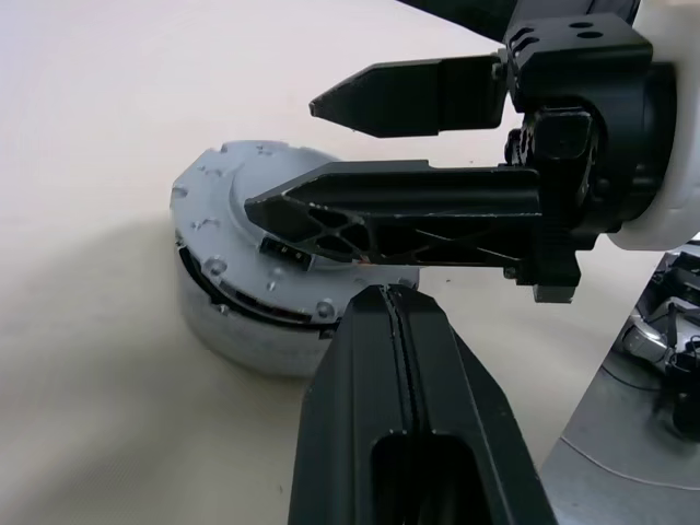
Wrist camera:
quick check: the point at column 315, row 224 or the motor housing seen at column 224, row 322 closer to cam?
The point at column 315, row 224.
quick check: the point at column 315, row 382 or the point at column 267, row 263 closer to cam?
The point at column 315, row 382.
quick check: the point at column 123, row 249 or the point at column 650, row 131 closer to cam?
The point at column 650, row 131.
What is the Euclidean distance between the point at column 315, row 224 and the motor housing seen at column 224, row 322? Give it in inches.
Approx. 1.9 inches.
